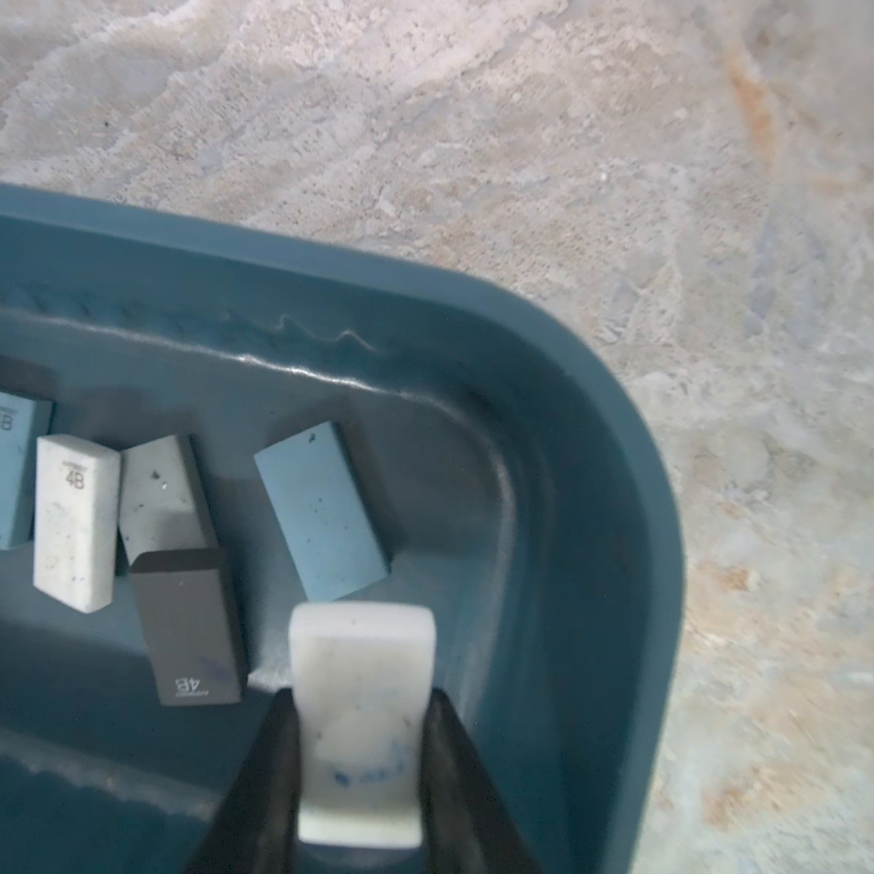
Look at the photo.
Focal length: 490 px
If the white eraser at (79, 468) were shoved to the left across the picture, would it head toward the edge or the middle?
the edge

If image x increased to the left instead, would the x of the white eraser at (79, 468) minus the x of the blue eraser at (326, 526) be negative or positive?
positive

